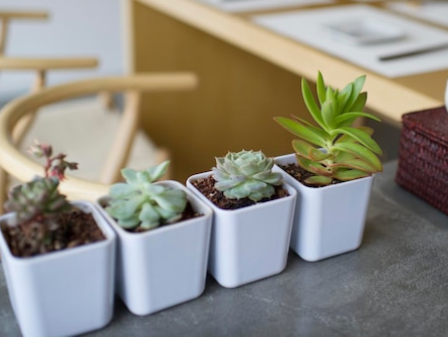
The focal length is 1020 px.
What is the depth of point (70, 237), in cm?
126.8
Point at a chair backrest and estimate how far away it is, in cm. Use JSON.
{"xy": [66, 93], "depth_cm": 195.8}
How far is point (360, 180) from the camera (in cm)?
139.5
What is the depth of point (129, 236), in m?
1.263
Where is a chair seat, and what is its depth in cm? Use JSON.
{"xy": [88, 136], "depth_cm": 240.4}
